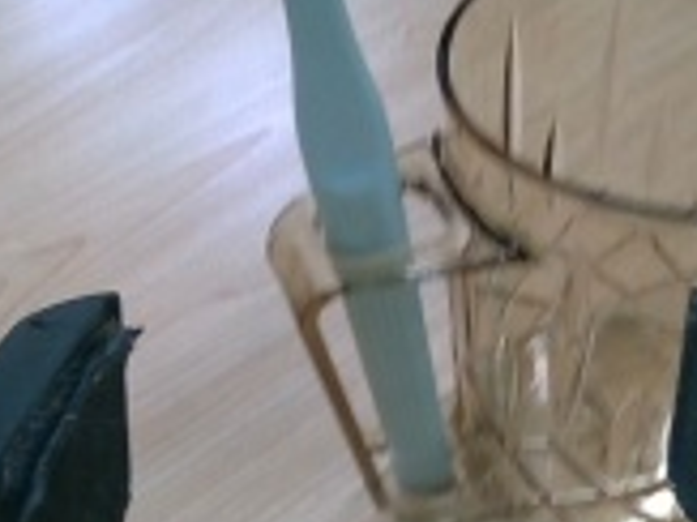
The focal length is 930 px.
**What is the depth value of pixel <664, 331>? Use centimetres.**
approx. 13.9 centimetres

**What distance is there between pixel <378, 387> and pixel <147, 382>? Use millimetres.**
approx. 91 millimetres

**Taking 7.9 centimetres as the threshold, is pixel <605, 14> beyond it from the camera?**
yes

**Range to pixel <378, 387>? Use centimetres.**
approx. 16.5 centimetres

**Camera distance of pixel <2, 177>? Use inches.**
approx. 11.9 inches

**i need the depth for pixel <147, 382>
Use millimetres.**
approx. 236 millimetres

